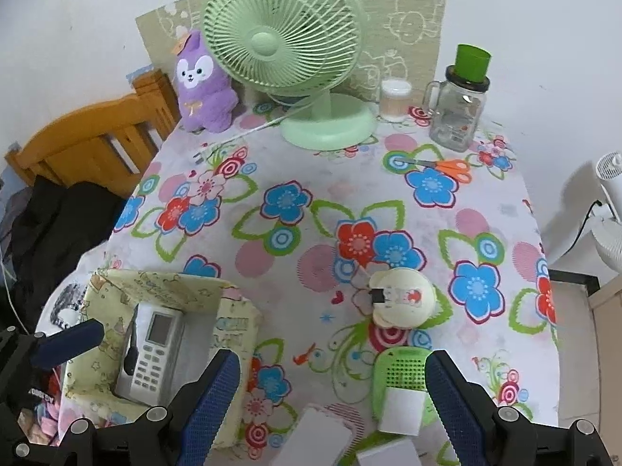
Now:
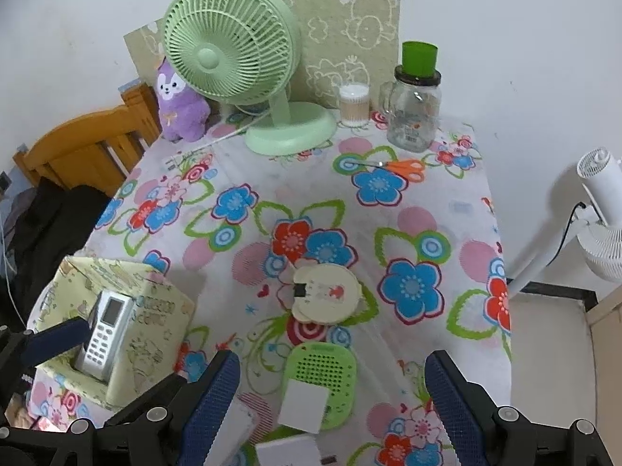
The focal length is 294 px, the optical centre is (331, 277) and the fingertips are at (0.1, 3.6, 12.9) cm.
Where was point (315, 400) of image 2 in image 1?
[414, 405]
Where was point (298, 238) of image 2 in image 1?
[365, 241]
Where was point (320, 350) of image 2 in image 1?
[406, 354]
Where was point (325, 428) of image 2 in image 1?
[418, 428]
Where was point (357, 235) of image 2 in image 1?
[422, 238]
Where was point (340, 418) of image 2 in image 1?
[429, 417]
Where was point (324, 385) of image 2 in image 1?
[416, 389]
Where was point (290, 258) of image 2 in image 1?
[360, 262]
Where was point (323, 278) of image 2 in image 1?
[399, 283]
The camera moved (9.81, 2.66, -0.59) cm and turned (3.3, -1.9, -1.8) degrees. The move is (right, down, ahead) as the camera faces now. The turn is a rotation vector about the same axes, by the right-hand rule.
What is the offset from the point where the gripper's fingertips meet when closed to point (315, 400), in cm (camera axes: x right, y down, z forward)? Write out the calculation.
Same point in image 1: (414, 405)
Lens distortion: too large to triangulate
Estimated depth ≈ 24.8 cm
Right of the camera ≈ -1.4 cm
Down from the camera ≈ 11.1 cm
From the fingertips = (right, down, depth) - fingertips = (-1.4, 11.1, 24.8) - (0.1, 3.6, 12.9) = (-1.5, 7.5, 11.9) cm
Would the fingertips close on that exact spot? no
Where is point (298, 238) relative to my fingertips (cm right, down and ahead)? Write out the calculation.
Same point in image 1: (365, 241)
Lens distortion: small
Corrected for the turn = (365, 241) rotated by (-3.3, 1.9, 1.8) degrees = (376, 259)
Shift in x = 376 - 298 = 78 px
Pixels from centre = 376 - 331 = 45 px
Depth = (focal length · move right - pixels from centre · move ahead) / shift = (294 · 9.81 - 45 · (-0.59)) / 78 = (2884.14 - (-26.55)) / 78 = 2910.69 / 78 = 37.3 cm
Right of the camera = (x - centre x) · depth / focal length = (298 - 331) · 37.3 / 294 = -4.2 cm
Down from the camera = (y - centre y) · depth / focal length = (238 - 277) · 37.3 / 294 = -4.9 cm
From the fingertips = (right, down, depth) - fingertips = (-4.2, -4.9, 37.3) - (0.1, 3.6, 12.9) = (-4.3, -8.5, 24.4) cm
Would the fingertips close on that exact spot? no
